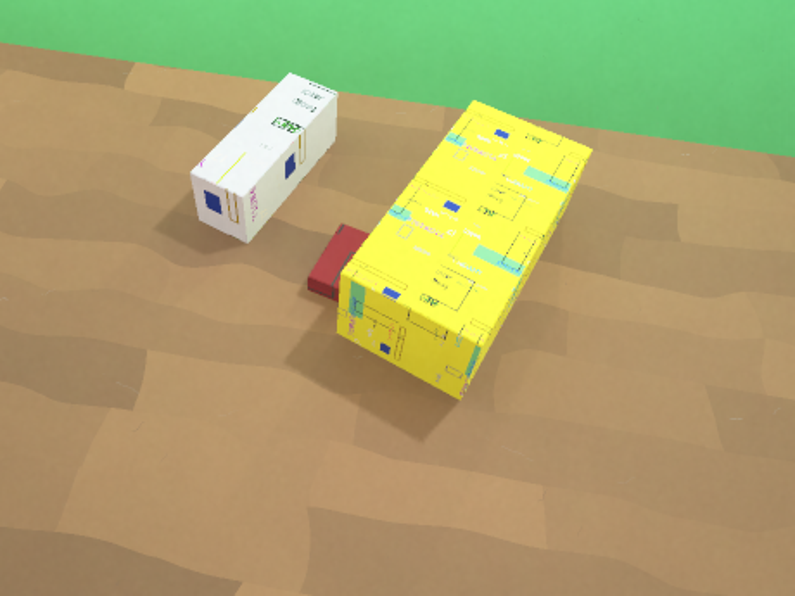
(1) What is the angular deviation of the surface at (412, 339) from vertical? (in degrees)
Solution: 0
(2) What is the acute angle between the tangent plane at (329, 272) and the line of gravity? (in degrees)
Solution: 89
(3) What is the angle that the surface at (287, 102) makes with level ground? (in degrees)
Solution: 0
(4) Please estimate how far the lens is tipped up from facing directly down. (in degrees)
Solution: 35
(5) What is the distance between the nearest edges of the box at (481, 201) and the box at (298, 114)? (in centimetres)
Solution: 9.6
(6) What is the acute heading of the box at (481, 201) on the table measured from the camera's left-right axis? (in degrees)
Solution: 61
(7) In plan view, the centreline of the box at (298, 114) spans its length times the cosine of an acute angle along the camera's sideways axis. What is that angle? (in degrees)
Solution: 63
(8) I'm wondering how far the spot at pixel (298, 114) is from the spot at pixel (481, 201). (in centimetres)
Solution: 16.1
